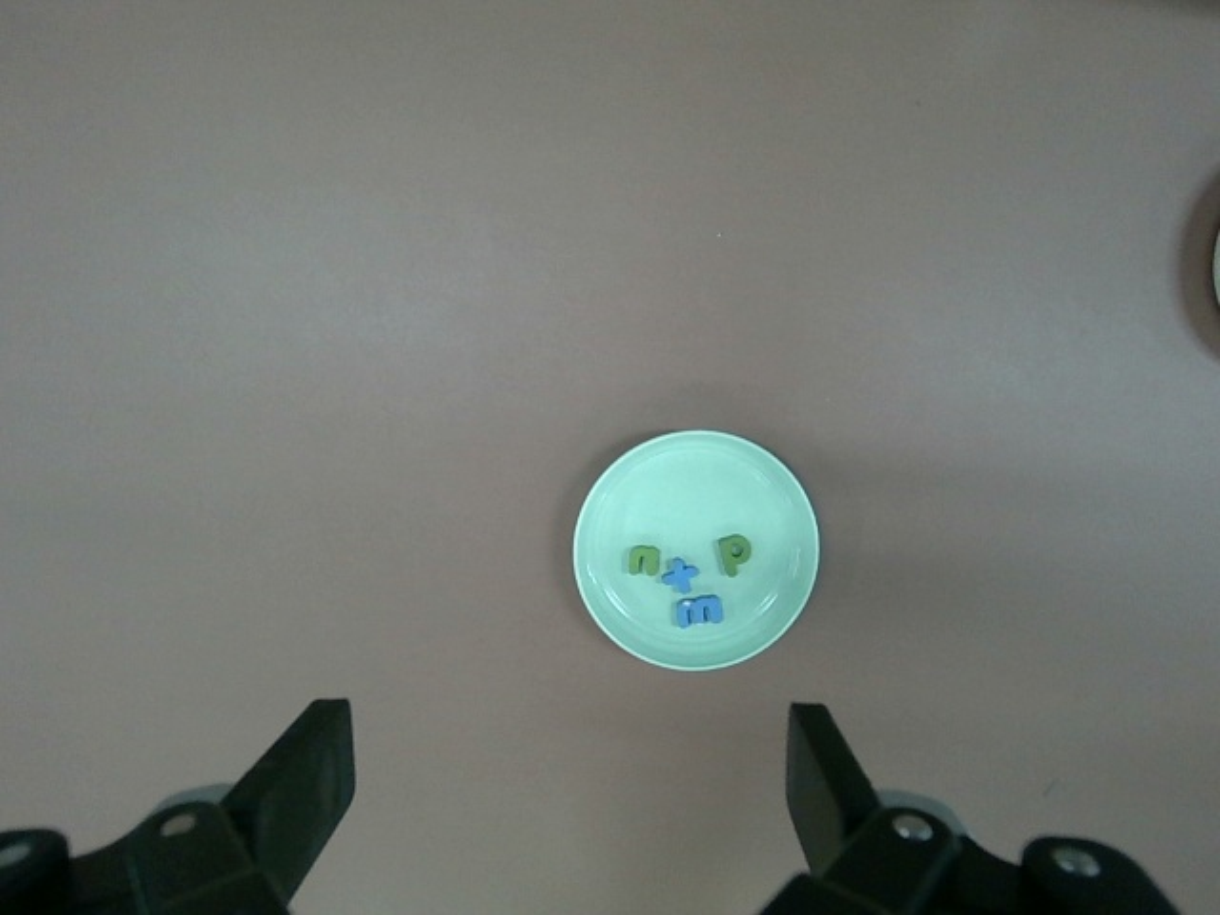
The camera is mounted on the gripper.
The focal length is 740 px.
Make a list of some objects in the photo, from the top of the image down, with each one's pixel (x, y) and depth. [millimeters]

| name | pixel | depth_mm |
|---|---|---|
| mint green plate | [694, 549] | 622 |
| green letter | [734, 551] | 619 |
| green letter | [645, 559] | 618 |
| blue plus sign | [679, 576] | 619 |
| blue letter | [706, 609] | 622 |

